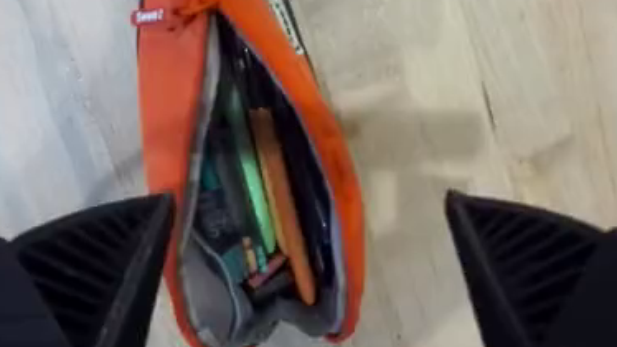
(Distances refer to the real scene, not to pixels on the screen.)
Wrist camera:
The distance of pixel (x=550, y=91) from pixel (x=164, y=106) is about 23.4 cm.
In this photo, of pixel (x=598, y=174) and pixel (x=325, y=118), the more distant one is pixel (x=598, y=174).
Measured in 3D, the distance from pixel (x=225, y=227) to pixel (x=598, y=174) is 23.3 cm.
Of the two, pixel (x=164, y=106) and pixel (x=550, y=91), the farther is pixel (x=550, y=91).
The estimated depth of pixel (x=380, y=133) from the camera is 36.7 cm.
